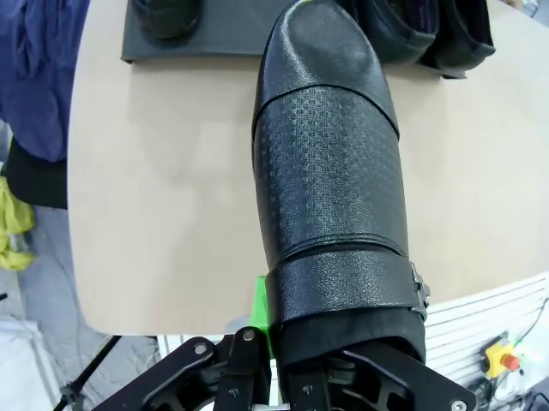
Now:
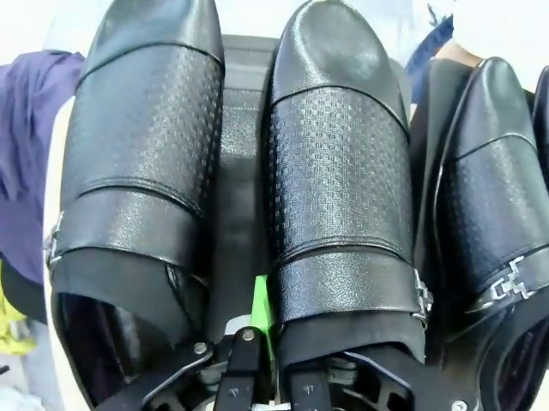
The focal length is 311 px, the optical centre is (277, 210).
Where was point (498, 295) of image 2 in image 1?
out of view
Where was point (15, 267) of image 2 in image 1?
[23, 147]
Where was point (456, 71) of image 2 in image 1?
out of view
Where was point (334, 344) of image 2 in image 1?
moved
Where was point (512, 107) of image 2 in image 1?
out of view
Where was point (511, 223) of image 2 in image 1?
out of view
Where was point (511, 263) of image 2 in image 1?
out of view
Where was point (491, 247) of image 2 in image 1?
out of view
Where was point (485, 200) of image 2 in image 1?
out of view
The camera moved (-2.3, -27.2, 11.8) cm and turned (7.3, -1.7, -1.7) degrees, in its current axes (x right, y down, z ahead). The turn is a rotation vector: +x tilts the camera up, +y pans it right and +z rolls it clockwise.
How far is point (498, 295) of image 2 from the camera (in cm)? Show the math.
Match in image 1: out of view, so can't triangulate
Estimated depth ≈ 14.1 cm
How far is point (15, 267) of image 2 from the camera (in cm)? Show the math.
Match in image 1: (23, 147)
Lens distortion: too large to triangulate
Estimated depth ≈ 60.3 cm
